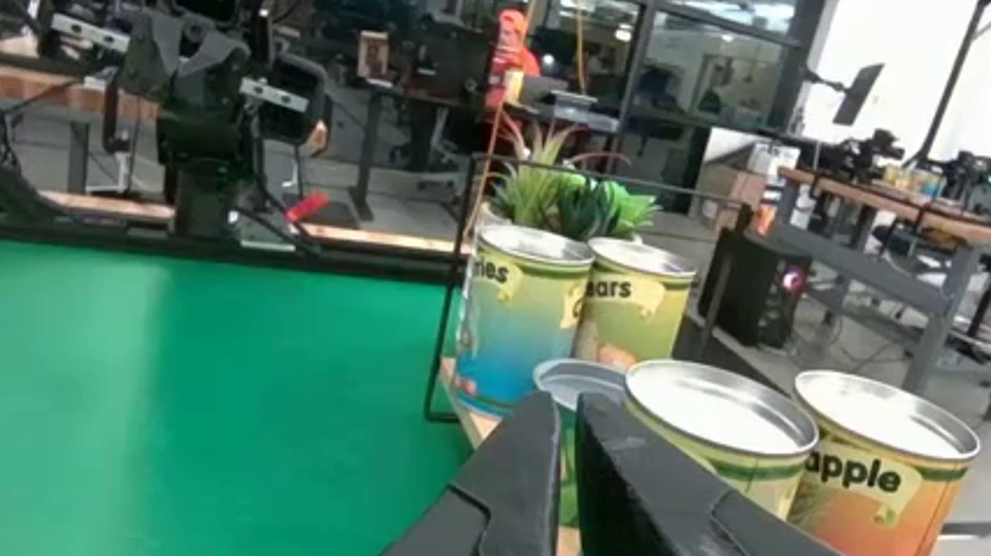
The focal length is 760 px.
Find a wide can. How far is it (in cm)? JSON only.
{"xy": [640, 275], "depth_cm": 43.9}
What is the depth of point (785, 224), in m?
3.64
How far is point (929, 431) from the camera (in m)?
0.28
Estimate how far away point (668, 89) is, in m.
5.39
